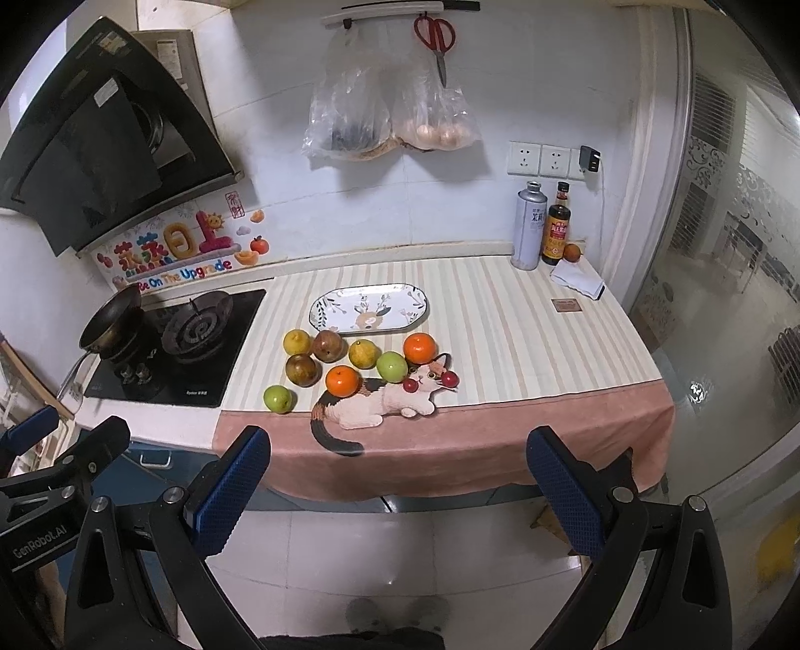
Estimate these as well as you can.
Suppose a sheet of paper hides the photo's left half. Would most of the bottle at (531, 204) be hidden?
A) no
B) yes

A)

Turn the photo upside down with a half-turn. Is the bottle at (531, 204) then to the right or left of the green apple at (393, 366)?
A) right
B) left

B)

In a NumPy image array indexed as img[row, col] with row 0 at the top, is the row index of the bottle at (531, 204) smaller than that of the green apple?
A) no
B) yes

B)

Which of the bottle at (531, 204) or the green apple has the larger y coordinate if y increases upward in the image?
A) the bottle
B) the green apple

A)

